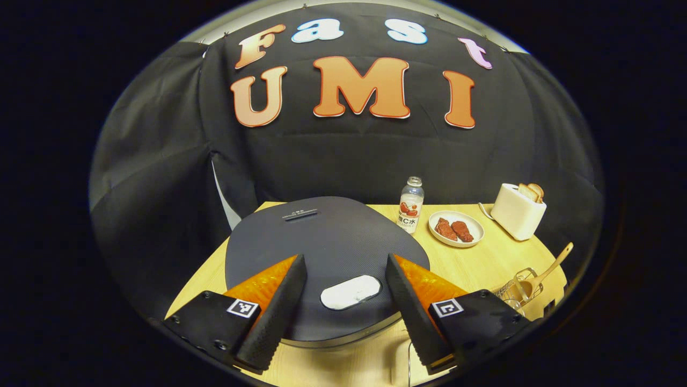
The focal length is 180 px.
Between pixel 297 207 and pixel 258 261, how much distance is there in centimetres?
12.1

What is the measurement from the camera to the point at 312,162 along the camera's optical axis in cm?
68.2

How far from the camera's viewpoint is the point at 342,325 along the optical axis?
0.094 meters

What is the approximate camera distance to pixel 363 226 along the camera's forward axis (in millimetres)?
210

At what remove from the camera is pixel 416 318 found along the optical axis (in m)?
0.064

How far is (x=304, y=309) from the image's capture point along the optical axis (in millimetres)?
107

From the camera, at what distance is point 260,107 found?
58.8cm

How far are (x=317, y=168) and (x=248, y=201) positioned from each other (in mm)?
562

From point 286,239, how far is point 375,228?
0.359 feet

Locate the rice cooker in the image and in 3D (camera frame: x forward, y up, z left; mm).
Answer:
[322,242], at (185, -59, 24)

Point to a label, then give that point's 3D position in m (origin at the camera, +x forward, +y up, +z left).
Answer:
(410, 205), at (0.410, -0.028, -0.171)

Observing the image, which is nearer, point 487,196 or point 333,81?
point 333,81

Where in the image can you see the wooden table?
[483, 263]

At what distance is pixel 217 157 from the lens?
0.738 metres

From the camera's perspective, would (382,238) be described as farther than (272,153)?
No

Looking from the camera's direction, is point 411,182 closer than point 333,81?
Yes

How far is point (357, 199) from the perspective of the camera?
2.364ft

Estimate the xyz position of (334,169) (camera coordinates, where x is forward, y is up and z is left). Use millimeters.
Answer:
(679, 119, 38)

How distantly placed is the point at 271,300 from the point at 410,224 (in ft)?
1.376

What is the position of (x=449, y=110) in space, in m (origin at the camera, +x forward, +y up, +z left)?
(0.488, 0.368, -0.406)
